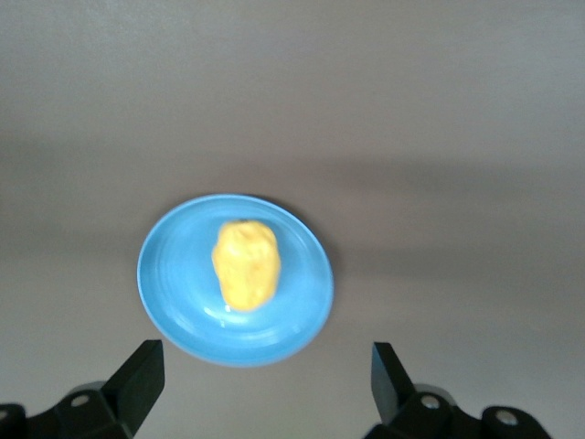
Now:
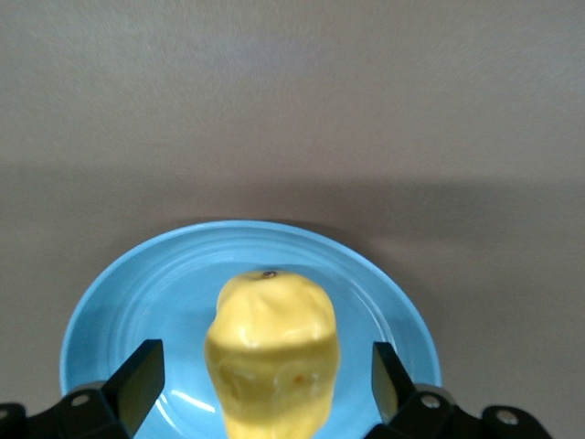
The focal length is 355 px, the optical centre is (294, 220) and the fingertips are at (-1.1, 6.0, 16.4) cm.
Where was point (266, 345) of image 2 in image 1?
[241, 252]
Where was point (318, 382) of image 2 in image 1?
[265, 270]
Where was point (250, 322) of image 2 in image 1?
[234, 242]
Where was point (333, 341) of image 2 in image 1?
[273, 252]
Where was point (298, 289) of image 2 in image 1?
[257, 228]
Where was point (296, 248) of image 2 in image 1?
[259, 209]
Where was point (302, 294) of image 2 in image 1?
[259, 230]
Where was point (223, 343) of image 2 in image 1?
[221, 252]
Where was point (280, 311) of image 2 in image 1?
[248, 237]
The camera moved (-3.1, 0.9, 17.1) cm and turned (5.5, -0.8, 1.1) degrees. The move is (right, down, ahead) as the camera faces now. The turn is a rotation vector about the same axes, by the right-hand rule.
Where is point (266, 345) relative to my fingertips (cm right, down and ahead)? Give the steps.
Match in image 1: (241, 252)
Lens distortion: small
With the camera's turn undone = (241, 252) rotated by (-5.5, 0.8, -1.1) degrees = (246, 288)
Shift in y = 288 − 345 = -57 px
Pixels from centre = 288 − 220 = 68 px
Depth = (focal length × move down − pixels from centre × move ahead) ÷ shift = (355 × 0.9 − 68 × 17.1) ÷ (-57) = (319.5 − 1162.8) ÷ (-57) = -843.3 ÷ (-57) = 14.8 cm
Right of the camera = (x − centre x) × depth ÷ focal length = (266 − 294) × 14.8 ÷ 355 = -1.2 cm
Down from the camera = (y − centre y) × depth ÷ focal length = (345 − 220) × 14.8 ÷ 355 = 5.2 cm
From the fingertips = (right, down, depth) − fingertips = (-1.2, 5.2, 14.8) − (-1.1, 6.0, 16.4) = (-0.1, -0.8, -1.6) cm
Would closing now pinch that exact spot? yes
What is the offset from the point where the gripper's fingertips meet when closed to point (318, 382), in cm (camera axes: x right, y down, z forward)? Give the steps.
Match in image 1: (265, 270)
Lens distortion: small
With the camera's turn undone = (265, 270) rotated by (-5.5, 0.8, -1.1) degrees = (271, 306)
Shift in y = 306 − 382 = -76 px
Pixels from centre = 306 − 220 = 86 px
Depth = (focal length × move down − pixels from centre × move ahead) ÷ shift = (355 × 0.9 − 86 × 17.1) ÷ (-76) = (319.5 − 1470.6) ÷ (-76) = -1151.1 ÷ (-76) = 15.1 cm
Right of the camera = (x − centre x) × depth ÷ focal length = (318 − 294) × 15.1 ÷ 355 = 1.0 cm
Down from the camera = (y − centre y) × depth ÷ focal length = (382 − 220) × 15.1 ÷ 355 = 6.9 cm
From the fingertips = (right, down, depth) − fingertips = (1.0, 6.9, 15.1) − (-1.1, 6.0, 16.4) = (2.1, 0.9, -1.3) cm
Would closing now pinch that exact spot? maybe
